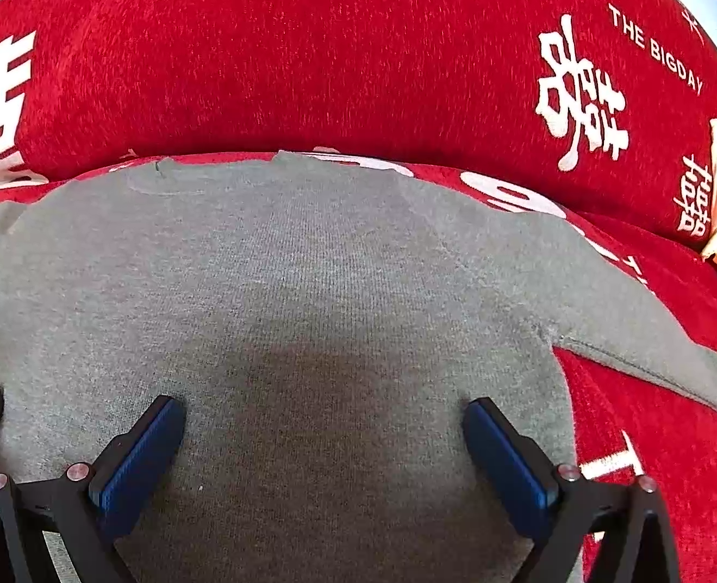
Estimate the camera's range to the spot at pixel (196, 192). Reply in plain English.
The camera sees the spot at pixel (196, 192) at a depth of 223 mm.
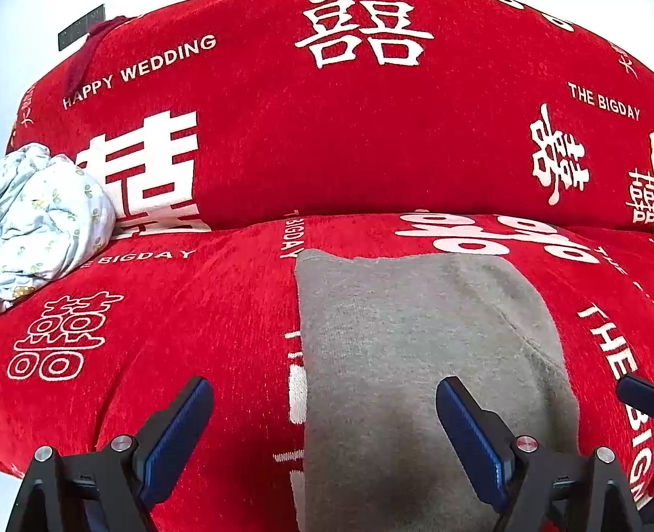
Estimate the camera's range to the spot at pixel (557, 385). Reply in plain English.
The camera sees the spot at pixel (557, 385) at a depth of 151 mm.
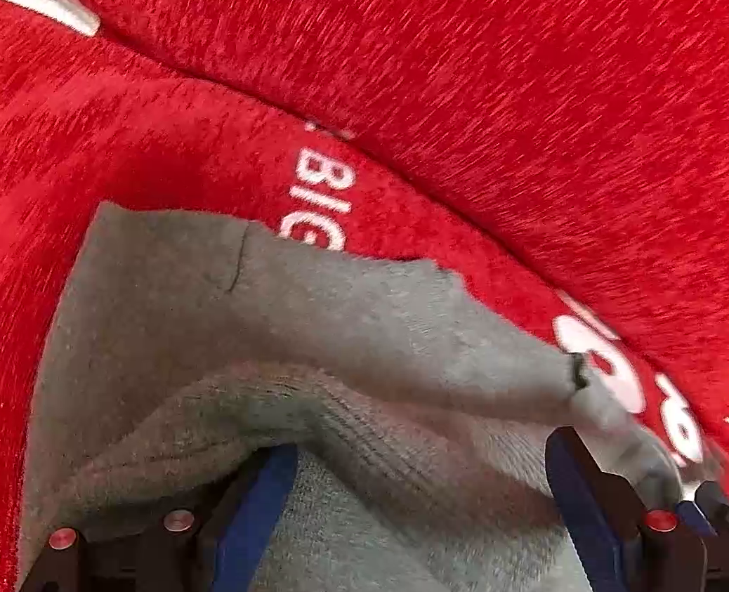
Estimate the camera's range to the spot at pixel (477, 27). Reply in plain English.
The camera sees the spot at pixel (477, 27) at a depth of 155 mm.
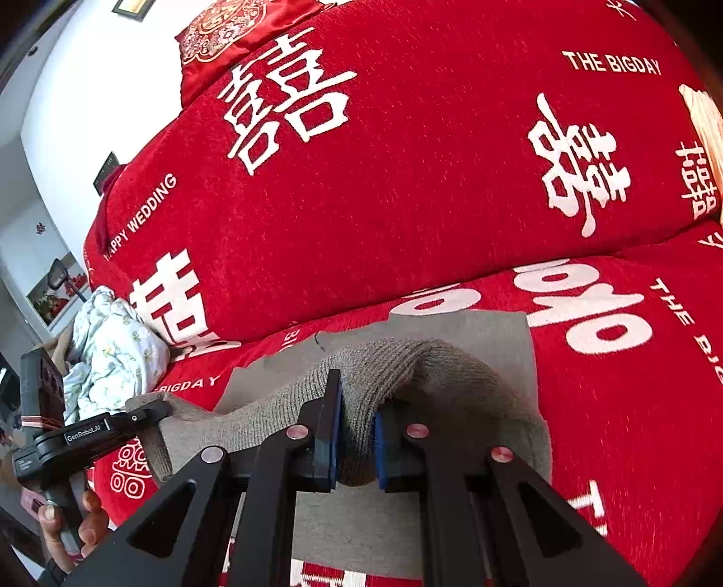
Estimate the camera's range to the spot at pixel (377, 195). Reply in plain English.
The camera sees the spot at pixel (377, 195) at a depth of 349 mm.
